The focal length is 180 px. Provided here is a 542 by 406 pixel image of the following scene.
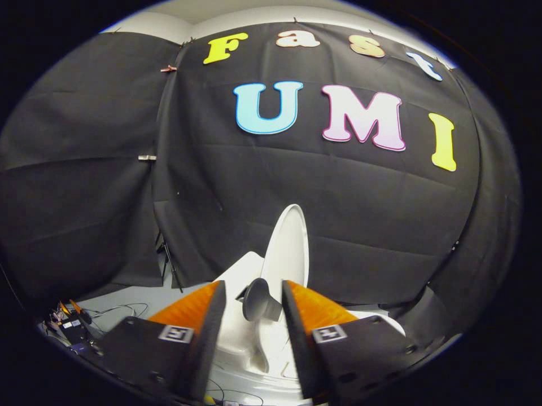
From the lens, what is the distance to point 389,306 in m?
0.88

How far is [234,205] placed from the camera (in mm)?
914

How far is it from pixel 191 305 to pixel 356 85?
92.9 cm

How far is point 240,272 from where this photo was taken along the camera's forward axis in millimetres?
534

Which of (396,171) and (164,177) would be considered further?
(164,177)

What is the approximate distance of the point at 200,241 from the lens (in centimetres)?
108.4

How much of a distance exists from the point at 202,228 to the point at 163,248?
60.4 cm

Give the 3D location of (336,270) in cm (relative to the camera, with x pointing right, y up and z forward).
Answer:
(34.2, -39.3, 83.3)

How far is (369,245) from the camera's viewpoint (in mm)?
744

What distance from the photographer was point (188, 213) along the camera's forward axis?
1.03 m

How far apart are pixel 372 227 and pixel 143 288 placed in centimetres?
162.7

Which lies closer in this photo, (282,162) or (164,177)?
(282,162)

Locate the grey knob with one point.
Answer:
[259, 300]

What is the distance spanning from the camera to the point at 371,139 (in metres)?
0.62

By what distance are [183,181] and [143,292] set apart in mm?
1061

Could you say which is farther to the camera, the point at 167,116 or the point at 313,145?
the point at 167,116

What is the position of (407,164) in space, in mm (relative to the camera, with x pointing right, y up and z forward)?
(585, 187, 590)

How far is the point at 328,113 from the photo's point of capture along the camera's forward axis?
650mm
